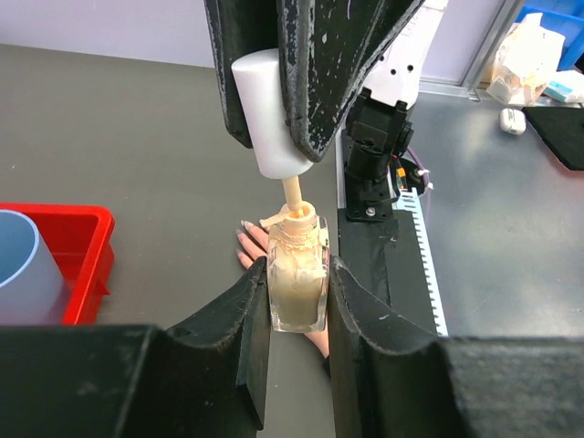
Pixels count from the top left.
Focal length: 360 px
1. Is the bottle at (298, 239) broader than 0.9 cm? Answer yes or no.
yes
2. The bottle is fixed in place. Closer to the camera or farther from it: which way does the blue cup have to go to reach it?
closer
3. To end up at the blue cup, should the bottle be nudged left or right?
left
